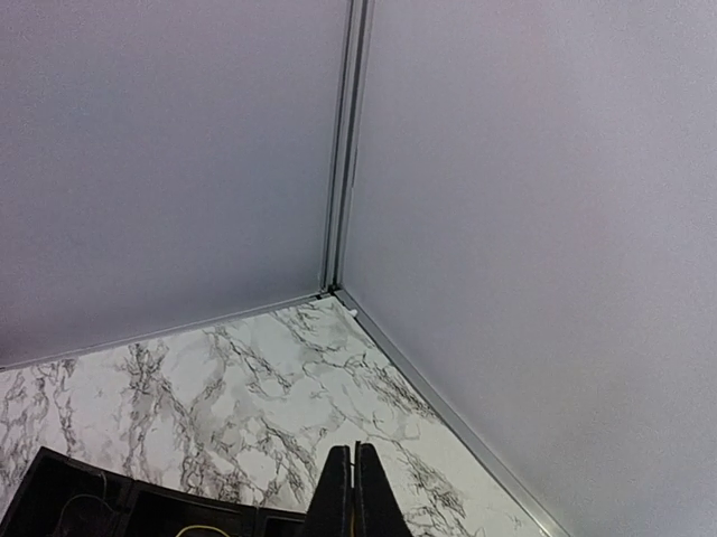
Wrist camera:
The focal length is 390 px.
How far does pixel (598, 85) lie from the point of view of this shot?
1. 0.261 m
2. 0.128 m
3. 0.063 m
1.
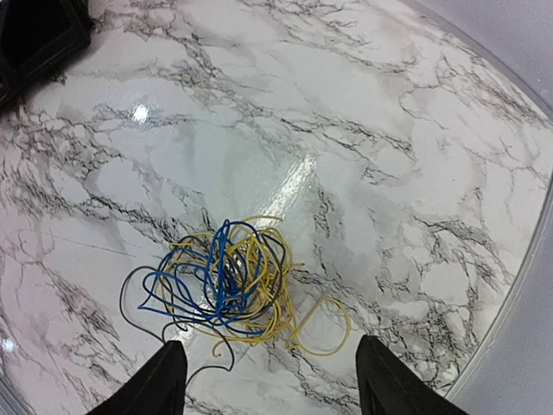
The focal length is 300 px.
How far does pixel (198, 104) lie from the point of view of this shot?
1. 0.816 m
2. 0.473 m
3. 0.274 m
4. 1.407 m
3.
